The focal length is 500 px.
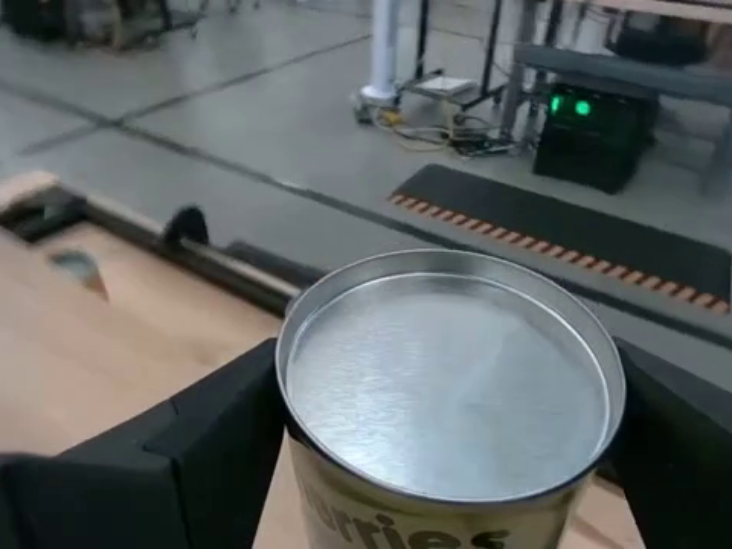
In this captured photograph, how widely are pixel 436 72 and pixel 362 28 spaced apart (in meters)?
1.863

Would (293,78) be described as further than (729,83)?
Yes

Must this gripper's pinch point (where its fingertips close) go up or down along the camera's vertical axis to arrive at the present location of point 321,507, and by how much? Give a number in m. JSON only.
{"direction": "down", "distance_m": 0.022}

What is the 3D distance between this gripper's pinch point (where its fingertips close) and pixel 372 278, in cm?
2.4

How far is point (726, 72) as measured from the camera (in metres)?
2.391

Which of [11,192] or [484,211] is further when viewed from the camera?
[484,211]

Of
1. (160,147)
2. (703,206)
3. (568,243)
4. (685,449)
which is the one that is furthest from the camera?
(160,147)

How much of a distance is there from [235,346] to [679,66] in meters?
2.912

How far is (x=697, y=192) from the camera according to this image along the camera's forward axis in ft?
8.169

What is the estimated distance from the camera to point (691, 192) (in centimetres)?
249.0

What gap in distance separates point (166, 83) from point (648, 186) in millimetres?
3189

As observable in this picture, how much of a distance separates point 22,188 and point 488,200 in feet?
6.679

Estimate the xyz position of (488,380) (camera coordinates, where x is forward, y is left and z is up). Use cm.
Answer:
(9.0, -2.3, -1.9)

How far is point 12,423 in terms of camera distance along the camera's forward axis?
0.224m

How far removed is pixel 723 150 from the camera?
2409 millimetres

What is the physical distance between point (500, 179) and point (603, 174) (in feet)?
1.710

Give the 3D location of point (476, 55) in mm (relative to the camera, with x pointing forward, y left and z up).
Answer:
(3663, -825, 1626)

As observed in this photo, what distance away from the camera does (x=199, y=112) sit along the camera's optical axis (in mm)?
3149

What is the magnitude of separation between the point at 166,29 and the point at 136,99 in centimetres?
157.1

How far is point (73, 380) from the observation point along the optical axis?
0.799 ft

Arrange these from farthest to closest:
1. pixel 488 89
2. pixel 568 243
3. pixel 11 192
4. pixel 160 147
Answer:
pixel 488 89 > pixel 160 147 > pixel 568 243 > pixel 11 192

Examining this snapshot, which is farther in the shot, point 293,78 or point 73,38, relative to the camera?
point 73,38

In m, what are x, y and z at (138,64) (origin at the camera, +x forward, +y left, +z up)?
(3.889, 1.748, 1.610)

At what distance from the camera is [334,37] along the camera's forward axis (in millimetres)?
4648

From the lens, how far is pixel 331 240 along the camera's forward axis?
6.775 feet

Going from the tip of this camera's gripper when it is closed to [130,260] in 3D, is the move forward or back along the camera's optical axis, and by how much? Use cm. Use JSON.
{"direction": "forward", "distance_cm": 44.2}

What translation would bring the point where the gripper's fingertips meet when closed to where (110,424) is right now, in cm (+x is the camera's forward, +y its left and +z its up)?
(11.5, 12.9, -4.7)
